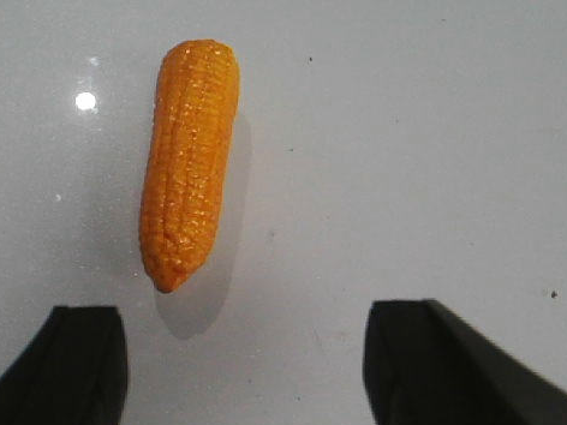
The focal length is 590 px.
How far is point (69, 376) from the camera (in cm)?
8.9
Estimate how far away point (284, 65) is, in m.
0.36
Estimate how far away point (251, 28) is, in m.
0.37
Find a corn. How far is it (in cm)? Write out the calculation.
Location: (196, 90)
Edge pixels: (172, 289), (204, 40)
Size in pixels = sqrt((204 - 172)**2 + (289 - 40)**2) = 251 px
Actual size ~ 13.1 cm
Distance = focal length * actual size / size in pixels = 590 * 13.1 / 251 = 30.8 cm
